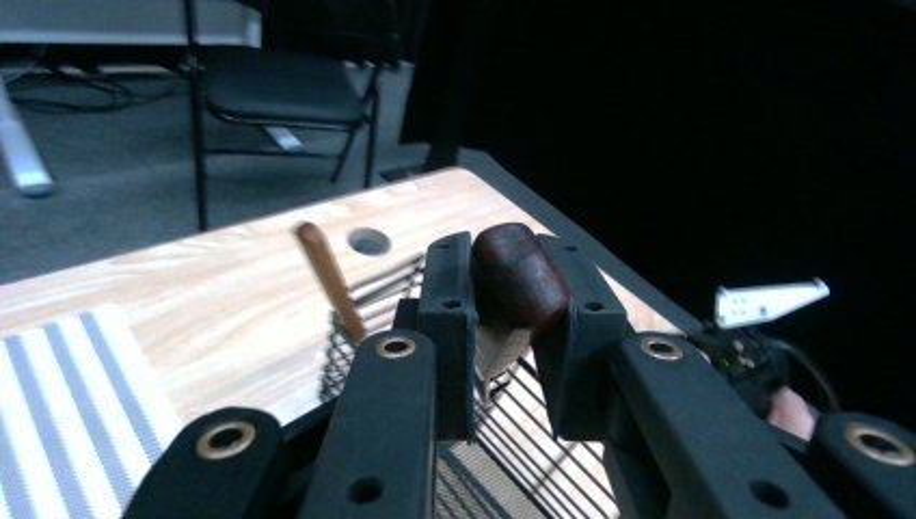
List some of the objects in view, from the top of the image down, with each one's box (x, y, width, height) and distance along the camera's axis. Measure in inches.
- black folding chair: [184, 0, 218, 231], 52.5 in
- brown wooden handle: [296, 223, 71, 121], 8.7 in
- black wire dish rack: [320, 255, 298, 264], 14.4 in
- blue striped white cloth: [0, 307, 181, 212], 12.7 in

